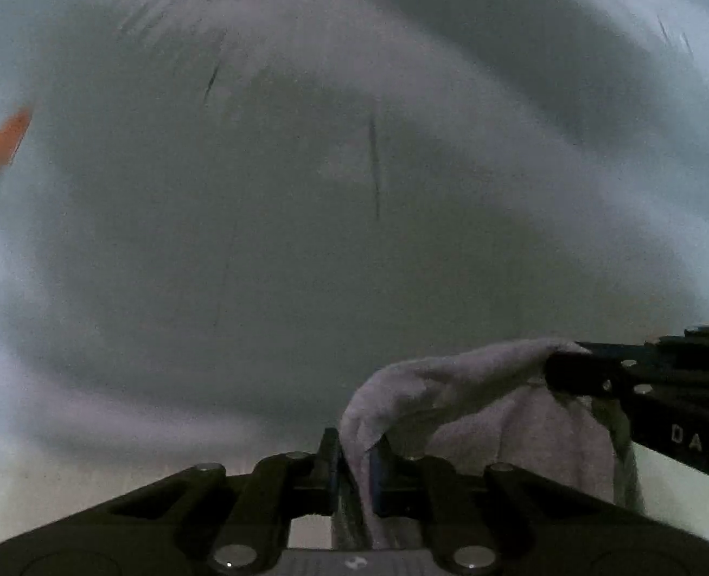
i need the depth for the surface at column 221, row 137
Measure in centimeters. 19.3cm from the camera.
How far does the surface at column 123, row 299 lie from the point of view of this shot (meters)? About 0.245m.
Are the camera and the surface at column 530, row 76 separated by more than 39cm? No
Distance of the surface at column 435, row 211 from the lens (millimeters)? It's about 216mm away.
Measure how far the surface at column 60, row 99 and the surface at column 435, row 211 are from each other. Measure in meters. About 0.235m apart.
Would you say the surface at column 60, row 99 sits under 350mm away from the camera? Yes
